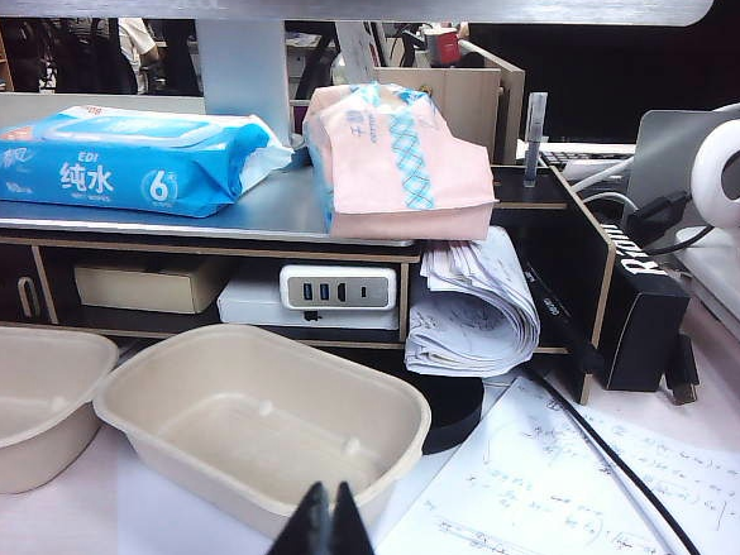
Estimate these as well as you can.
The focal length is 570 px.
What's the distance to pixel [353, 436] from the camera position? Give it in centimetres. 35.8 cm
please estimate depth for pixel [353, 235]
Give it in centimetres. 35.0 cm
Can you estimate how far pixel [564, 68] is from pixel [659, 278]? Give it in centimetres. 45.6 cm
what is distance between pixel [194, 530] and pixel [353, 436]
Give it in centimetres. 10.2 cm
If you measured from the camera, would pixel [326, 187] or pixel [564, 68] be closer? Pixel [326, 187]
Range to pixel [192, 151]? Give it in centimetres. 38.1 cm
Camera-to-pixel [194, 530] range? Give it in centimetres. 30.7 cm
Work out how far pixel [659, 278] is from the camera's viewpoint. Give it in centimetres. 40.3 cm
